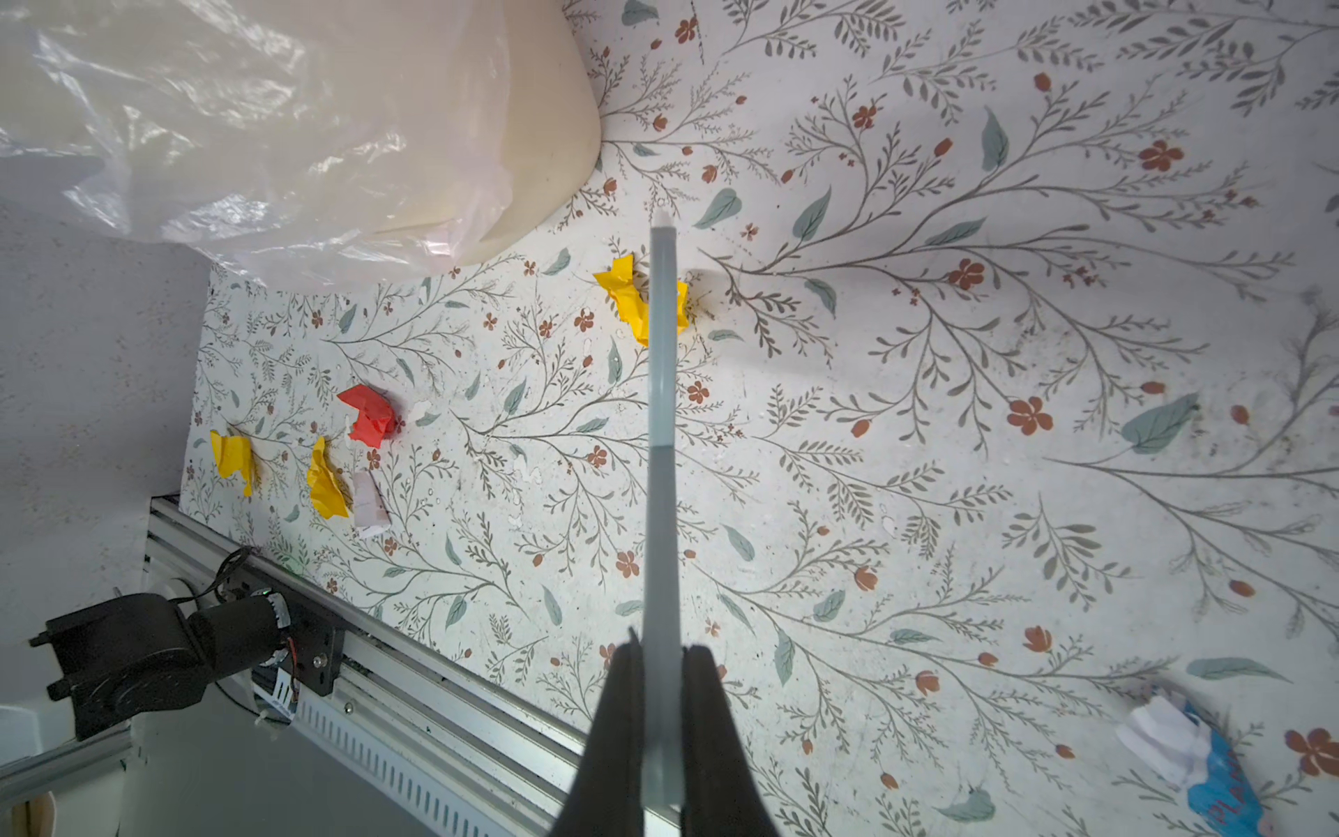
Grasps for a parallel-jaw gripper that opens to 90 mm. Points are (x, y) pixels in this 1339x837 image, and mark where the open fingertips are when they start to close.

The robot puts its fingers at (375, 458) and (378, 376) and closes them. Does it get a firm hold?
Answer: Yes

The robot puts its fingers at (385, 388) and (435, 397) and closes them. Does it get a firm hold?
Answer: No

